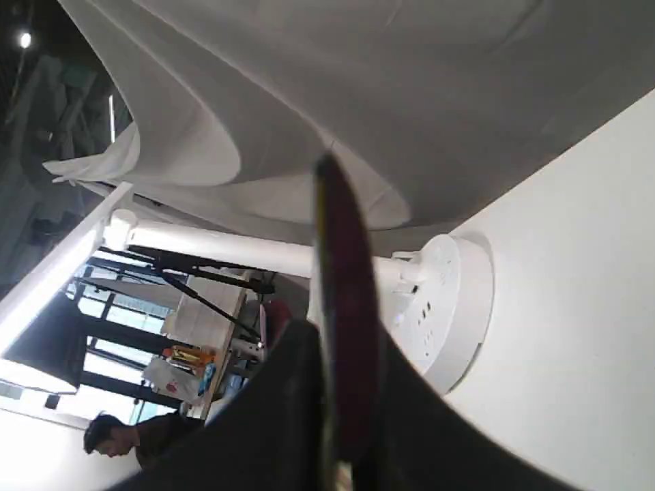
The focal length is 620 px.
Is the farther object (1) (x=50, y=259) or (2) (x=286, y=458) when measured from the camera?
(1) (x=50, y=259)

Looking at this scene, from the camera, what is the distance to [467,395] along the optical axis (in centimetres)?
52.2

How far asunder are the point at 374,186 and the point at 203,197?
87.0 centimetres

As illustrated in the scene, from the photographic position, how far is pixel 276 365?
0.095 meters

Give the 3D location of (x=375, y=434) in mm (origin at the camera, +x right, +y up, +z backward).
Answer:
(6, -22, -75)

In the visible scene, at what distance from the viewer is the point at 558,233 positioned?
46.2 cm

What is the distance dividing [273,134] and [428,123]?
56.3 centimetres

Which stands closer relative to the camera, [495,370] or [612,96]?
[495,370]

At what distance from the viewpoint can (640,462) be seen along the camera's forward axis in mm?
320

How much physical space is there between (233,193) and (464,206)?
1.002 m

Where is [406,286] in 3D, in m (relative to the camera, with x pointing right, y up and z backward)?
(0.077, -0.040, -0.611)

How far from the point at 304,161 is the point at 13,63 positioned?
13.241 ft

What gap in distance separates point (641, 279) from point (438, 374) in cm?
21.8

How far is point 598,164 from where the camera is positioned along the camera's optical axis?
437 mm

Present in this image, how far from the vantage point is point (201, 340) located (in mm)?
3238

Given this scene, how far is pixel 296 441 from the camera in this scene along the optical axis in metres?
0.074

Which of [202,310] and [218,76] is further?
[202,310]

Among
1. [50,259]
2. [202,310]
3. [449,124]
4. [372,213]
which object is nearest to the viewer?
[50,259]

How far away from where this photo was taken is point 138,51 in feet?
6.269

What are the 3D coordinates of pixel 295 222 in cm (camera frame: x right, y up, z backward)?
(-14.1, 10.0, -269.8)

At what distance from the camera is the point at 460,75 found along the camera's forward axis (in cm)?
160.0

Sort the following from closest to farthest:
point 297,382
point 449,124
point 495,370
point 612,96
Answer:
point 297,382, point 495,370, point 612,96, point 449,124

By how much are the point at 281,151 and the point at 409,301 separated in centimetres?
166.7
